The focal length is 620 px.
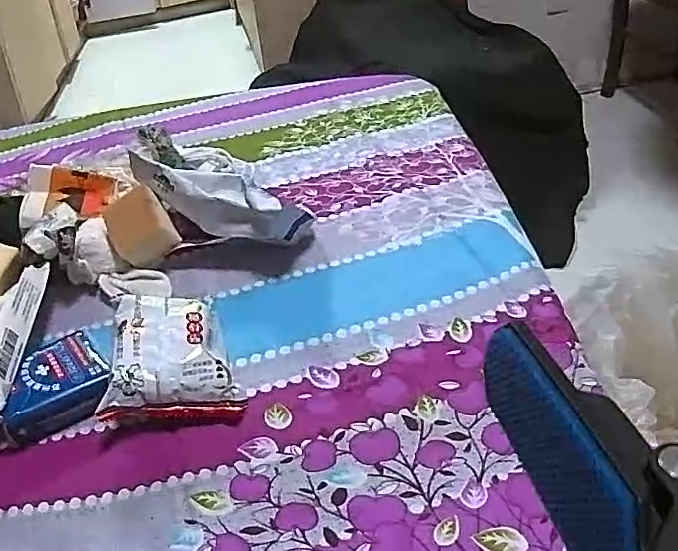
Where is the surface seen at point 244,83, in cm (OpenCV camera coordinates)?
(-34.0, -70.5, 214.4)

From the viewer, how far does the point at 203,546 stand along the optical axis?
0.861ft

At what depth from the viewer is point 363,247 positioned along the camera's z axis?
43.6 centimetres

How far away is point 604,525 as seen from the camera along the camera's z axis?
0.254ft

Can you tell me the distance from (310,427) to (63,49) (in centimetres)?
253.4

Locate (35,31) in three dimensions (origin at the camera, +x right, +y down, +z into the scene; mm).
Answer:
(-1118, -889, 1926)

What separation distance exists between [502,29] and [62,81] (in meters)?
1.850

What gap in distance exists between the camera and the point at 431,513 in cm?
27.3

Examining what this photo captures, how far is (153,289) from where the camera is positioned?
1.326ft

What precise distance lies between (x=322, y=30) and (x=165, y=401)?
4.542 ft

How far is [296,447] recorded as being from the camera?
306 mm

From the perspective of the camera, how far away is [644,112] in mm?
1653

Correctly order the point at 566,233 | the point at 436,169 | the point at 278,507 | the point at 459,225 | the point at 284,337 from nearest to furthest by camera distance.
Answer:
1. the point at 278,507
2. the point at 284,337
3. the point at 459,225
4. the point at 436,169
5. the point at 566,233

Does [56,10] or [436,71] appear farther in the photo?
[56,10]

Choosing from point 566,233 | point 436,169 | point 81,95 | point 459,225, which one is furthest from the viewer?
point 81,95

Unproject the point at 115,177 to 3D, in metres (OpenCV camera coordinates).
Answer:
(-0.190, -0.081, 0.491)

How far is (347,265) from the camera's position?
41.9 cm

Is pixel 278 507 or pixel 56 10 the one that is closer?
pixel 278 507

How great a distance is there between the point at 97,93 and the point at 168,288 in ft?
6.984

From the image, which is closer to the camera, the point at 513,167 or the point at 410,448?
the point at 410,448

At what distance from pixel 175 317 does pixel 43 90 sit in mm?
2047

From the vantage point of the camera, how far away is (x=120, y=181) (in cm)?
44.6

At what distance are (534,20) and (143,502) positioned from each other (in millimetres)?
1736
